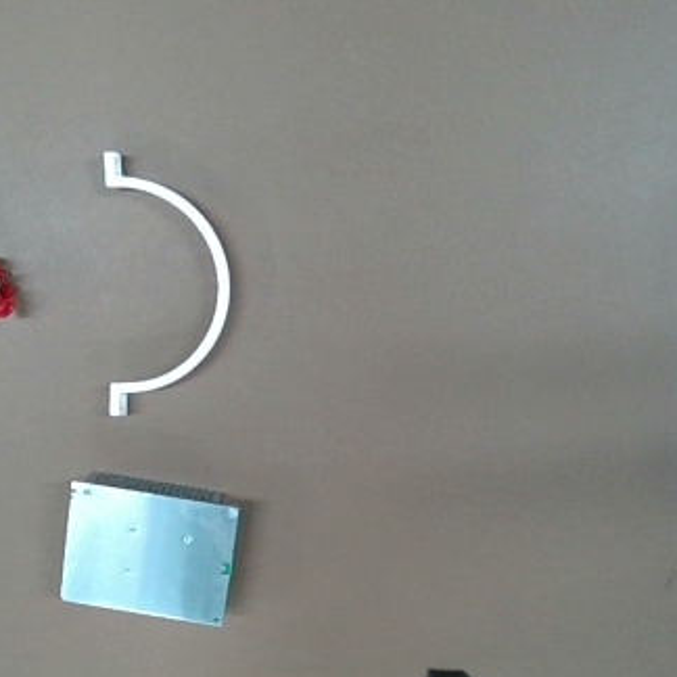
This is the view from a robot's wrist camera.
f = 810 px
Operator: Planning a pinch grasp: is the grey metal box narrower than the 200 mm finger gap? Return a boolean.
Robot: True
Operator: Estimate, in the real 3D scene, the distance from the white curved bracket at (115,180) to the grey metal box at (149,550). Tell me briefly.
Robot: I get 280 mm.
